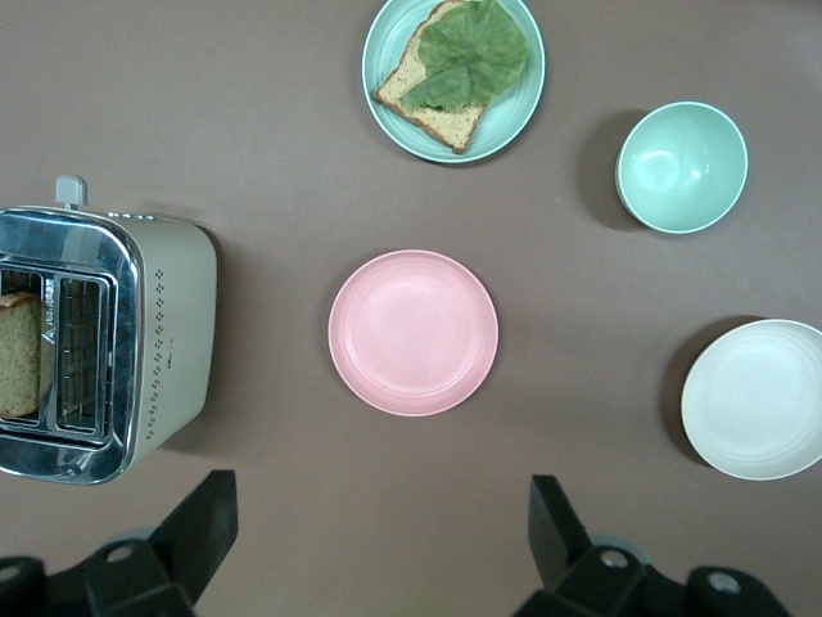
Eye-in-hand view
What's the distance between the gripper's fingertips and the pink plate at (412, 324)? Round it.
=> Roughly 44 cm
